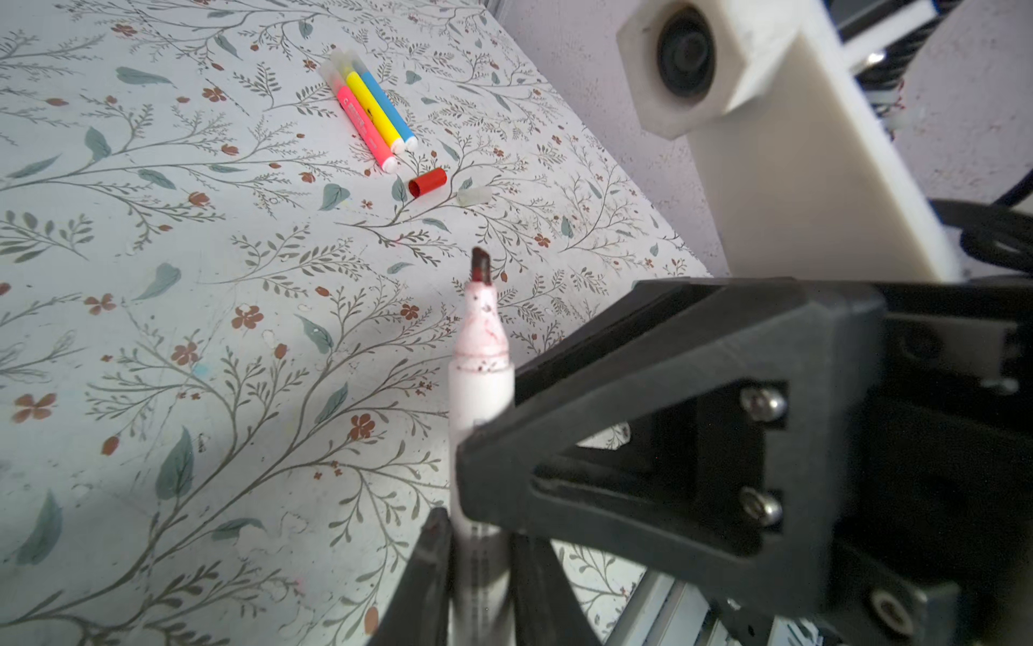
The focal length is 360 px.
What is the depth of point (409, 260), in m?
0.303
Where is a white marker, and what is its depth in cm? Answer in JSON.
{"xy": [479, 369], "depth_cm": 8.1}
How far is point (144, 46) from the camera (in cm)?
29.4
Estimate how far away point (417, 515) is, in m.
0.214
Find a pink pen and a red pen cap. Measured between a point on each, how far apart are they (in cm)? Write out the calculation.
Pink pen: at (374, 142), depth ~ 33.6 cm
Red pen cap: at (436, 178), depth ~ 34.5 cm
Difference across the image ~ 6.2 cm
Depth difference = 34.5 - 33.6 = 0.9 cm
Total distance = sqrt(difference across the image**2 + depth difference**2) = sqrt(6.2**2 + 0.9**2) = 6.3 cm
